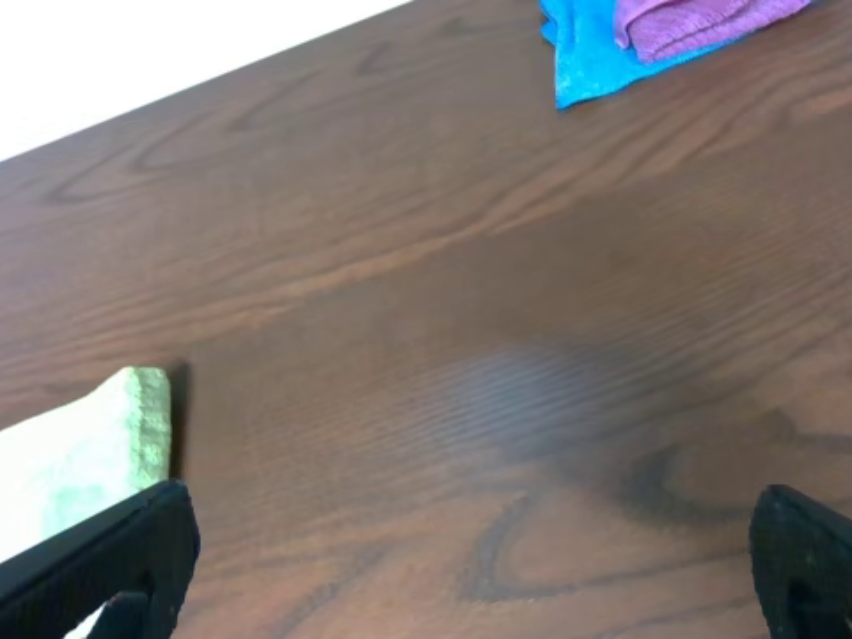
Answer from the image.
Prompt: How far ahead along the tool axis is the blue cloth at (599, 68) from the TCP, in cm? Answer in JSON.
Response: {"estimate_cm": 41.9}

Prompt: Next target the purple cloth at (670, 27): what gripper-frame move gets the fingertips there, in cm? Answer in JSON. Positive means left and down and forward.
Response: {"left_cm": -15.1, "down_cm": -9.1, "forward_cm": 41.2}

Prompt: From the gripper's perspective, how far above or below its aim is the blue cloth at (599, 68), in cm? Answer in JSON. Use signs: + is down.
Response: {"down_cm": -6.2}

